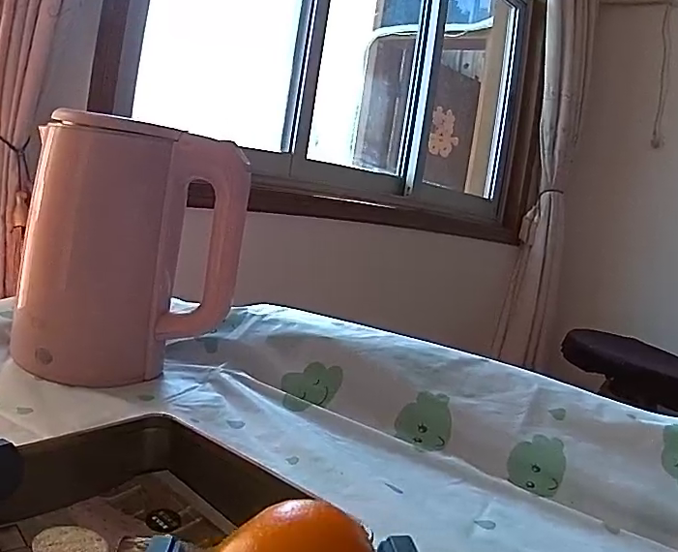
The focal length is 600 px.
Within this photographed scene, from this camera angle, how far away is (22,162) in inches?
36.45

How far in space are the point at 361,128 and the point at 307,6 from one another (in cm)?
43.9

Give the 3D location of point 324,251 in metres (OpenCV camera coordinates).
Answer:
(-0.039, -0.069, 1.658)

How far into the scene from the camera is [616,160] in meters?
2.400

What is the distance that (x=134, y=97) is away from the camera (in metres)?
1.226

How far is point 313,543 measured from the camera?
0.322 feet

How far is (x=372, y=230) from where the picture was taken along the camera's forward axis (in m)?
1.791

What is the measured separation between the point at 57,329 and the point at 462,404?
0.321m

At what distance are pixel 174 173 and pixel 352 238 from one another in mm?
1296

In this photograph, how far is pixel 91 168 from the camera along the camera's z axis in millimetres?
419

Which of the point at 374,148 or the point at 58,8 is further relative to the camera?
the point at 374,148

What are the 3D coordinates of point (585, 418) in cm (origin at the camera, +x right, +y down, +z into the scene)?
(19.1, 10.1, 41.9)

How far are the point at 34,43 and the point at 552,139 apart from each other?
1.933 meters

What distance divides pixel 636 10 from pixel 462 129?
3.707 ft

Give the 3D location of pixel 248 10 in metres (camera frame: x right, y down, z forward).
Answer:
(-0.215, -0.705, 1.436)

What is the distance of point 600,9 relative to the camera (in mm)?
2409

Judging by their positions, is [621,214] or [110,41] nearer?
[110,41]

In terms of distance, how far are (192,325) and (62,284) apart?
0.365ft

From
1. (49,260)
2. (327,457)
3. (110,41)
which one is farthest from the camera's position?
(110,41)

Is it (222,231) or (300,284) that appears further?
(300,284)

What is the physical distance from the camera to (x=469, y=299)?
224.9cm

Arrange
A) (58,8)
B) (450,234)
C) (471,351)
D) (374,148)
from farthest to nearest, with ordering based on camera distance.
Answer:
1. (471,351)
2. (450,234)
3. (374,148)
4. (58,8)

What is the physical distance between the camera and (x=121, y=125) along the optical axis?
41.4 centimetres
